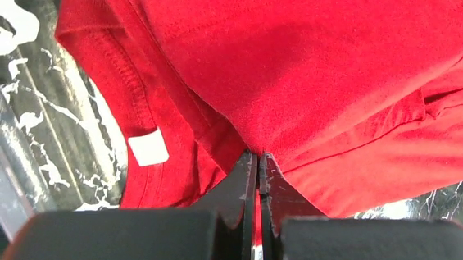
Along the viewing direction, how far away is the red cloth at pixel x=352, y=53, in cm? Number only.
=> 19.7
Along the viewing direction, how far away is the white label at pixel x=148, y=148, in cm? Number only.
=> 21.8
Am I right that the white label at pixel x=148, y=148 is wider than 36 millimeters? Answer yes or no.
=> No
